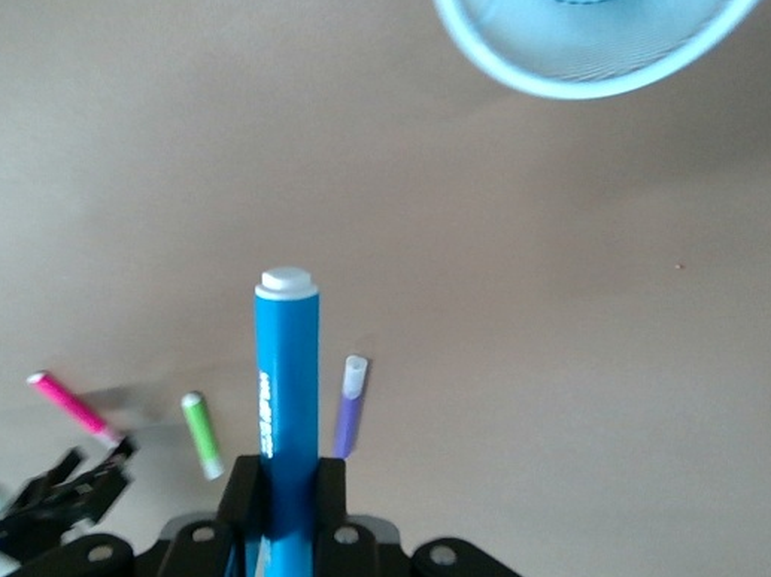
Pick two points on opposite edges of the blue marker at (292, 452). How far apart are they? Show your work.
True size: about 1.4 cm
Opposite edges: (260, 452), (316, 452)
Apparent size = 316 - 260 = 56 px
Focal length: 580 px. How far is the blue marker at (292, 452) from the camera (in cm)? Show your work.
Depth = focal length * true size / apparent size = 580 * 1.4 / 56 = 14.5 cm
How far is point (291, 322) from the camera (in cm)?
13.6
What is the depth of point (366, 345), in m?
0.427
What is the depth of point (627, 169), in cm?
28.1
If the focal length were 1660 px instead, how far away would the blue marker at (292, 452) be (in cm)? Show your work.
Depth = focal length * true size / apparent size = 1660 * 1.4 / 56 = 41.5 cm
